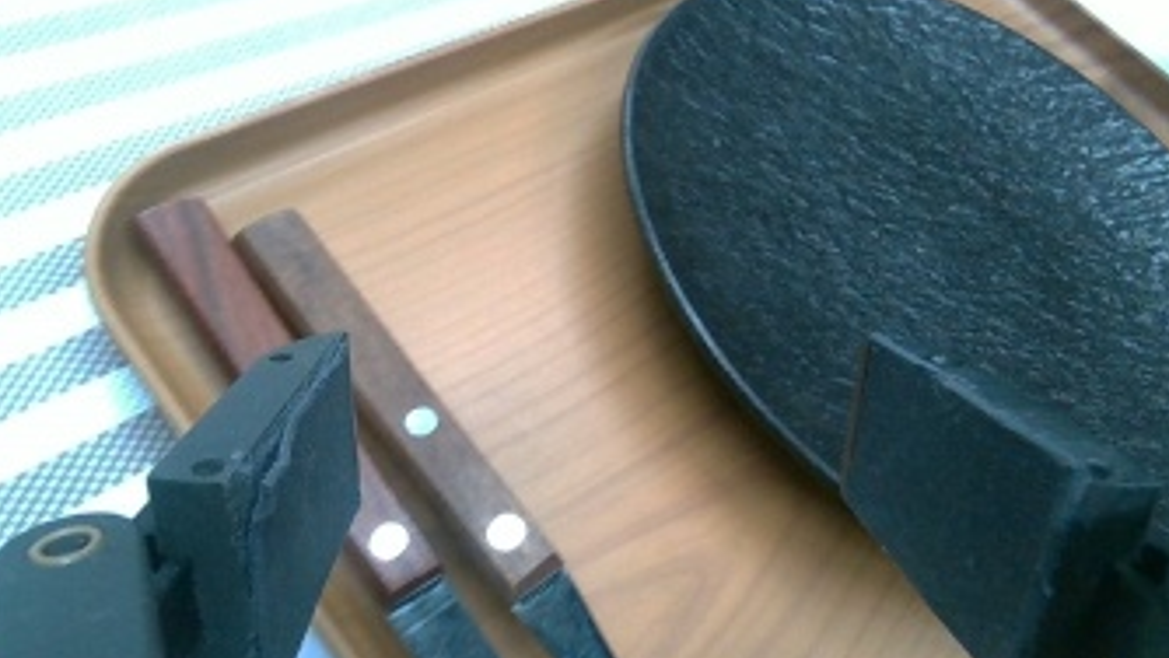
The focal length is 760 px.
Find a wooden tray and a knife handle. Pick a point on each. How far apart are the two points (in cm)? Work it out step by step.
Wooden tray: at (446, 162), depth ≈ 19.9 cm
Knife handle: at (316, 295), depth ≈ 15.8 cm
Gap in the image plane ≈ 4.5 cm
Depth gap = 19.9 - 15.8 = 4.1 cm
Total distance = √(gap in the image plane² + depth gap²) = √(4.5² + 4.1²) = 6.1 cm
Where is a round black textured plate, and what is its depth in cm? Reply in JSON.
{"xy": [894, 180], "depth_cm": 22.8}
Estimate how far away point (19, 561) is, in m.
0.064
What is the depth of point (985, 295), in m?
0.215
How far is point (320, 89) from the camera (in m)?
0.185
